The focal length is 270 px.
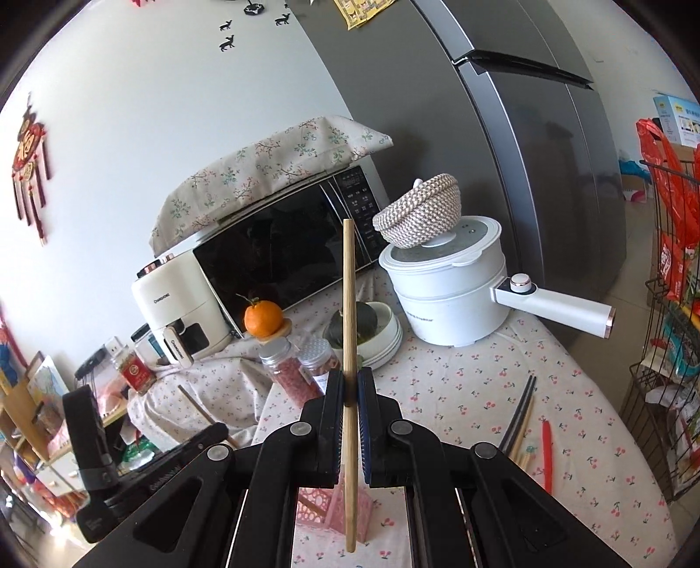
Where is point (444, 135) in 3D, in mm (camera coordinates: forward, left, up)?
(504, -214, 399)

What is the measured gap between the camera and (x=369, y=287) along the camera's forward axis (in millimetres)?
726

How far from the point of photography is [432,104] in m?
0.47

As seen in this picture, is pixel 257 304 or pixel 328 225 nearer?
pixel 257 304

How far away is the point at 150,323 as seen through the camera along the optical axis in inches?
23.60

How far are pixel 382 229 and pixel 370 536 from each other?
475 mm

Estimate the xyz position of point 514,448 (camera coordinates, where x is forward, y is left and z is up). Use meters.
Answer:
(0.257, -0.203, -0.176)

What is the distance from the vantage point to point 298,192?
0.56 m

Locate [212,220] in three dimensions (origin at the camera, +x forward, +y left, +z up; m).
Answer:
(0.490, 0.292, 0.183)

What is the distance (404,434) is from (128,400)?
94.6 cm

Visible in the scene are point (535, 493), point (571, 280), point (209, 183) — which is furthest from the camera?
point (571, 280)

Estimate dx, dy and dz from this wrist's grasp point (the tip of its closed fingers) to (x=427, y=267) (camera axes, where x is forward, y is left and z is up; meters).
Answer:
(0.257, -0.110, 0.096)

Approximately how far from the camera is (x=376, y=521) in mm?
254

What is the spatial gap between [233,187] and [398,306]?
1.634 ft

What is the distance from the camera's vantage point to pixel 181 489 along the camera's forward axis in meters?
0.05

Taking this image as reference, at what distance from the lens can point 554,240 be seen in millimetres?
451

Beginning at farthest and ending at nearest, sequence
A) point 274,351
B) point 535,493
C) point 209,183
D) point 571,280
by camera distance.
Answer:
point 571,280 > point 209,183 > point 274,351 > point 535,493

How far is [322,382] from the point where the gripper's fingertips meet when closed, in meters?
0.32

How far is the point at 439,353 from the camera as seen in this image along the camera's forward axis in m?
0.48

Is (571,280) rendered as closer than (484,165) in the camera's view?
No

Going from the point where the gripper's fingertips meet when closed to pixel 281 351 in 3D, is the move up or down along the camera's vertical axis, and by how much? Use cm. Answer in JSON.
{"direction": "down", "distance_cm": 3.4}

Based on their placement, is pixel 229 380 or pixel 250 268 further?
pixel 229 380

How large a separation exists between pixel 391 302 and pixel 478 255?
0.39 meters

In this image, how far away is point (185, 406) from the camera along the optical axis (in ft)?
2.01

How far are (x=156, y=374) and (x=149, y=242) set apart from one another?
1.466 ft

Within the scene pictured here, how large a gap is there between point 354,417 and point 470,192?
0.61 metres

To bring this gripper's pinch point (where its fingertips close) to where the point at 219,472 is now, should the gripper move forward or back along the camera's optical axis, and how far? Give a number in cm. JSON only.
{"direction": "back", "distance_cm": 7.1}
